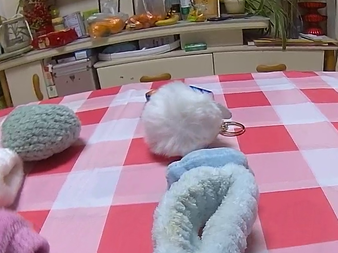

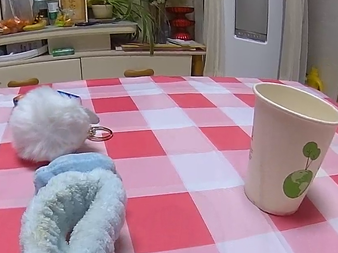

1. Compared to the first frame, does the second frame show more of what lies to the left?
no
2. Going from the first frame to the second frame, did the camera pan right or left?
right
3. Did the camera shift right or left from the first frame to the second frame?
right
